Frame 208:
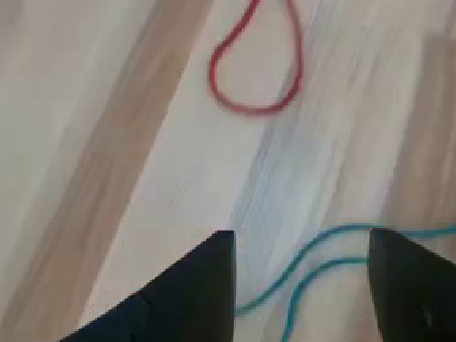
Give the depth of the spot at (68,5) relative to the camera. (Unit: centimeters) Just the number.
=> 25
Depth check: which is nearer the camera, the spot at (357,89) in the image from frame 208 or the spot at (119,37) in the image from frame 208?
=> spot at (357,89) in the image from frame 208
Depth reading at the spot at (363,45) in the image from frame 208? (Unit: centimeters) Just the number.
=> 20
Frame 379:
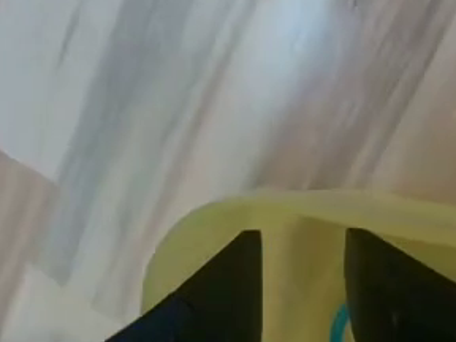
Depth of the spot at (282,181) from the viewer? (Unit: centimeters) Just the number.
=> 14
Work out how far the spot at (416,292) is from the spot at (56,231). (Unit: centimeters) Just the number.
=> 13
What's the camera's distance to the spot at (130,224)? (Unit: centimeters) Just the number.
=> 16
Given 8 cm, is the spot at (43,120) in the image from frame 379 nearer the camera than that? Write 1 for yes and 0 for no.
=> 0
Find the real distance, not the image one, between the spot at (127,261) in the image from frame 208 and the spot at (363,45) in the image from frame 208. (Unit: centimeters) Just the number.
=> 13
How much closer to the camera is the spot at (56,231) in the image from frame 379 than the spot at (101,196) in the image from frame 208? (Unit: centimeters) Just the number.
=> 5
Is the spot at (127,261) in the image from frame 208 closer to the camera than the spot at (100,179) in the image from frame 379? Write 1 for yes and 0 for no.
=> 0
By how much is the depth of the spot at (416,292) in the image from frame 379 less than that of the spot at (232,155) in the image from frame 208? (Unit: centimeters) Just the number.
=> 14
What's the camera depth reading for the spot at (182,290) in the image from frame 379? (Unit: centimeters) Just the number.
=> 8
